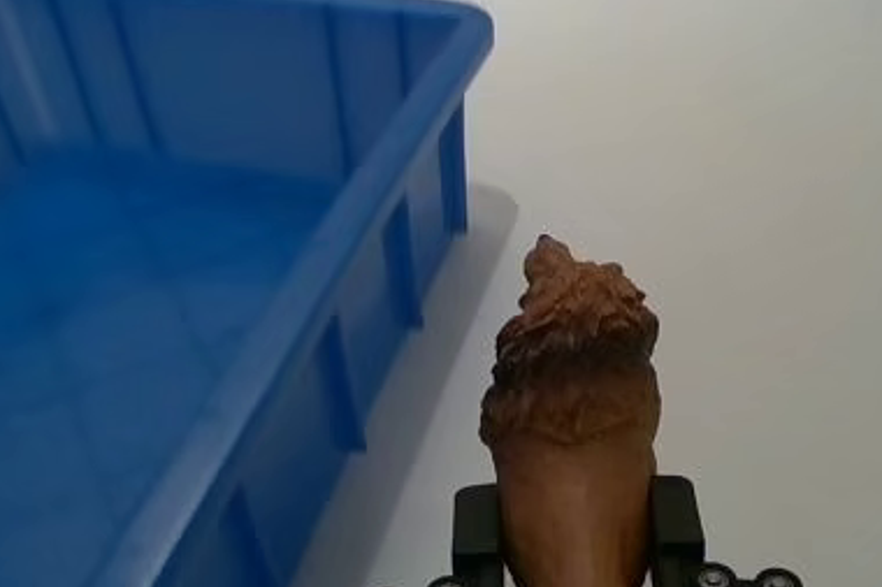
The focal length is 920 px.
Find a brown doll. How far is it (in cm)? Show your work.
Position in the image: (574, 395)
Edges: (496, 466), (653, 475)
Size in the image = sqrt((653 - 496)^2 + (475 - 466)^2) = 157 px
True size ≈ 2.9 cm
Depth = focal length * true size / size in the image = 920 * 2.9 / 157 = 17.0 cm
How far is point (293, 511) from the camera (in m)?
0.20
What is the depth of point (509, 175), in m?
0.33
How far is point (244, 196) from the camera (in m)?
0.31
